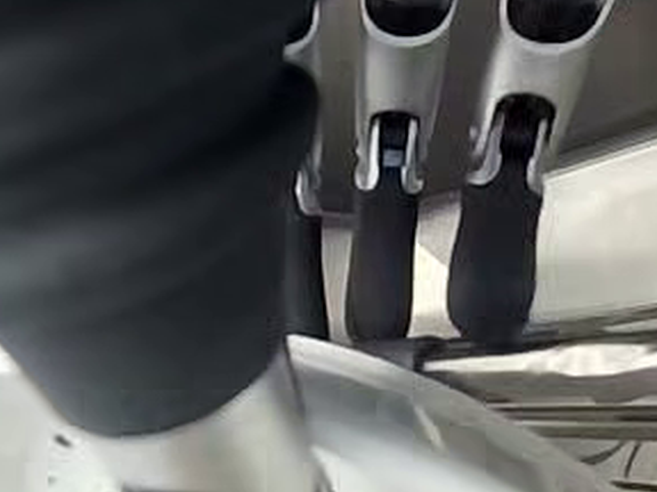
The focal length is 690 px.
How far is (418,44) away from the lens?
131mm

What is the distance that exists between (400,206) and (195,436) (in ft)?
0.306

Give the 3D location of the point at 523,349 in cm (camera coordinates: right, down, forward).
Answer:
(4.0, 2.1, 14.8)

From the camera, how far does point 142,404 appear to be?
59mm

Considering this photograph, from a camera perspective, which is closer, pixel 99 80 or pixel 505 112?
pixel 99 80

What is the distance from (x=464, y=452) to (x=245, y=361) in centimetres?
2.6

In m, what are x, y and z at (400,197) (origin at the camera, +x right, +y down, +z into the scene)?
(0.015, -0.010, 0.147)

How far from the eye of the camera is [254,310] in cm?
6.2

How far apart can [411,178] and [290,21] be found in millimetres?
93

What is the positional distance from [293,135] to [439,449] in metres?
0.036

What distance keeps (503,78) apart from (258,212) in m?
0.083

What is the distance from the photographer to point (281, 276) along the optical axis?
0.068m

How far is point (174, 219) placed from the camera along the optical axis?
0.172 feet

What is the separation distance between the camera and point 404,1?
4.84 inches

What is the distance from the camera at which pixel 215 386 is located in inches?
2.40

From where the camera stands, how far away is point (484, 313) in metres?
0.139

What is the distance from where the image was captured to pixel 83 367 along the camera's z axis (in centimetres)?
5.6

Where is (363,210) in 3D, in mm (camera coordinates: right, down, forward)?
(7, -7, 148)

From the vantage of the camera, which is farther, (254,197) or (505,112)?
(505,112)

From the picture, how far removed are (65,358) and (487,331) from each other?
10.1 centimetres

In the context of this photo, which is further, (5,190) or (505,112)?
(505,112)
